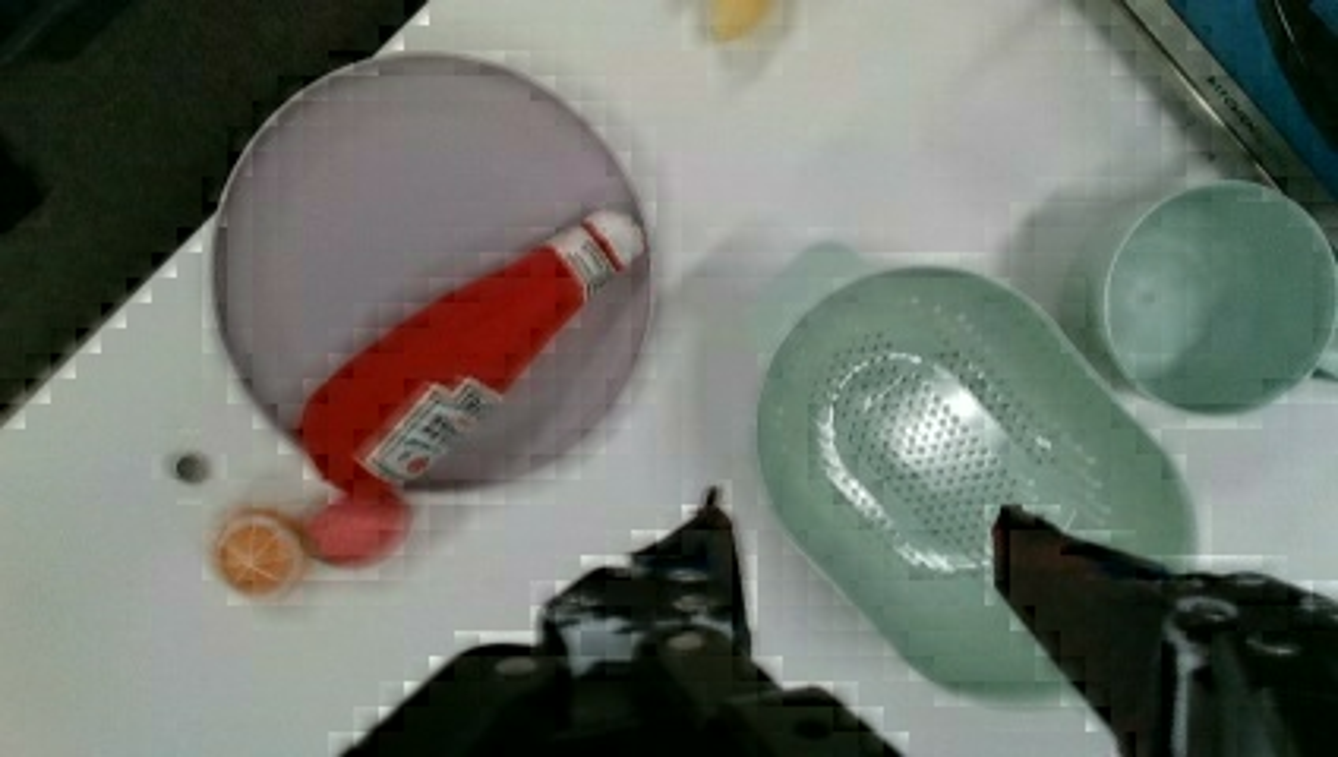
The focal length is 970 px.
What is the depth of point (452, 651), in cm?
58.1
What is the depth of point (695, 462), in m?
0.583
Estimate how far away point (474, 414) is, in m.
0.533
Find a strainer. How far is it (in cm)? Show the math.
Position in the image: (964, 474)
Edge pixels: (841, 586), (1084, 362)
Size in pixels = √((1084 − 841)² + (586 − 362)²) = 330 px
Actual size ≈ 17.6 cm
Depth = focal length × actual size ÷ size in pixels = 970 × 17.6 ÷ 330 = 51.7 cm
